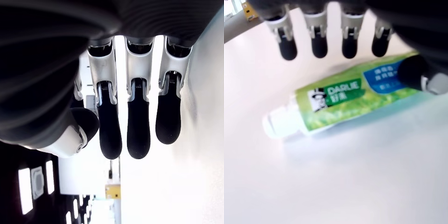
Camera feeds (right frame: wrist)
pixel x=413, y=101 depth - 0.146 m
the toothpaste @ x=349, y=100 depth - 0.129 m
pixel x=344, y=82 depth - 0.132 m
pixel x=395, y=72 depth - 0.132 m
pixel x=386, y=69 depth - 0.133 m
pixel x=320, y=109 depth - 0.129 m
